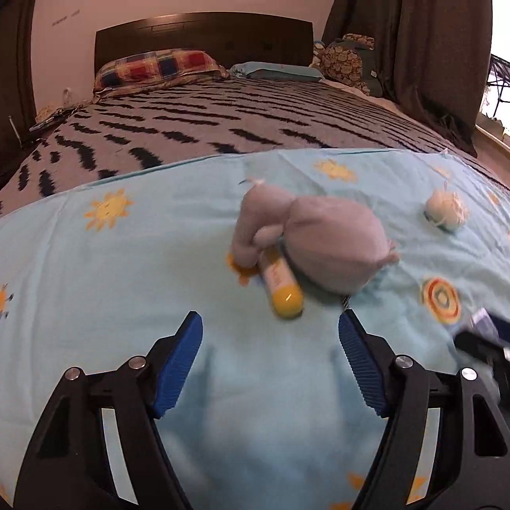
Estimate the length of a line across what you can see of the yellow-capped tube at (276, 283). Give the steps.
Actual size ≈ 2.0 cm
Edge pixels: (266, 287), (294, 278)
Size in the image = √((294 − 266)² + (287 − 278)²) = 29 px
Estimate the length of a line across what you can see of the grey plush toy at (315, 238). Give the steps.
Actual size ≈ 10.9 cm
Edge pixels: (237, 217), (395, 261)
Size in the image = √((395 − 237)² + (261 − 217)²) = 164 px
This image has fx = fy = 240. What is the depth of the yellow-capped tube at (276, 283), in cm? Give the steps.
Depth = focal length × actual size / size in the image = 240 × 2.0 / 29 = 16.6 cm
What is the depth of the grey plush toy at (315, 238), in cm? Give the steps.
Depth = focal length × actual size / size in the image = 240 × 10.9 / 164 = 16.0 cm
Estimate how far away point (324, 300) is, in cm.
16.7
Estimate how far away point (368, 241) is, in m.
0.146
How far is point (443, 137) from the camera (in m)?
0.831
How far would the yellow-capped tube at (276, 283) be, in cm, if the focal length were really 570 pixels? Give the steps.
Depth = focal length × actual size / size in the image = 570 × 2.0 / 29 = 39.3 cm
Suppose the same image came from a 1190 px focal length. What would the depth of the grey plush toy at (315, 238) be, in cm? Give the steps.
Depth = focal length × actual size / size in the image = 1190 × 10.9 / 164 = 79.1 cm
